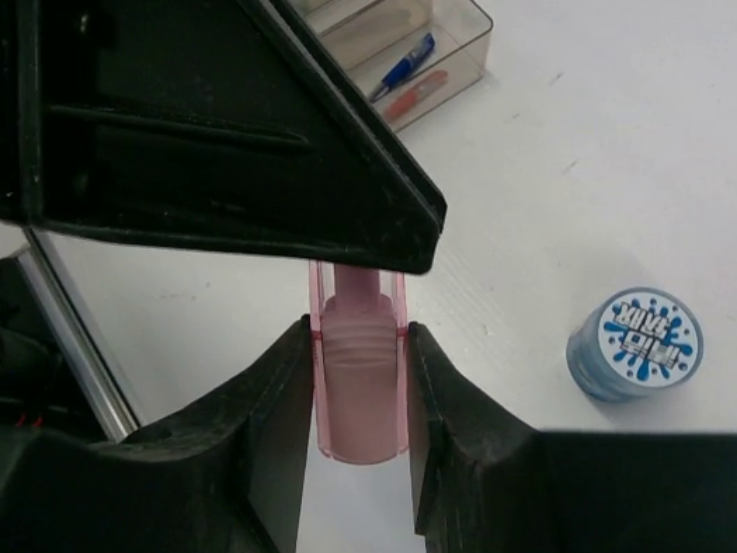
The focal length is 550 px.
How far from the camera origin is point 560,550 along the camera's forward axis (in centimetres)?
3.0

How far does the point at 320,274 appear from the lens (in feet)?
0.448

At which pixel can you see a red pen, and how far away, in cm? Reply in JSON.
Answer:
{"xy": [414, 94], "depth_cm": 46.8}

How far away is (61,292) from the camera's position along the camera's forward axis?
1.465ft

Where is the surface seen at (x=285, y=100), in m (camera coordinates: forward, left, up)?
(0.109, 0.016, 0.035)

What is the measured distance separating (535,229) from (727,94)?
20.8 cm

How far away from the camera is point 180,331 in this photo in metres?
0.428

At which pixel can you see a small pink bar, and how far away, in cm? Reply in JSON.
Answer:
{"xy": [362, 389], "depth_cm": 14.6}

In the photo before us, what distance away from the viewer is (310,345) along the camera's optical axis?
0.133m

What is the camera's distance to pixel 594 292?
40.6cm

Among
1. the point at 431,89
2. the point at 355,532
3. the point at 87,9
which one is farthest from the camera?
the point at 431,89

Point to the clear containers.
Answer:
(397, 38)

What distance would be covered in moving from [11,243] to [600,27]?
54.3 centimetres

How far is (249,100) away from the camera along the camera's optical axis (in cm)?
10.9

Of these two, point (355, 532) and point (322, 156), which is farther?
point (355, 532)

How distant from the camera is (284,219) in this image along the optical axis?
4.60 inches

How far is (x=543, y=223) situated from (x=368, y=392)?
32.0 cm

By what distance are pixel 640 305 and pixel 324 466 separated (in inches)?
9.21

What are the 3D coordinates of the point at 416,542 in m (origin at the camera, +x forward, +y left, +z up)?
(0.365, -0.032, -0.176)

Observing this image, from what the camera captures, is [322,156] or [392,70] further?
[392,70]
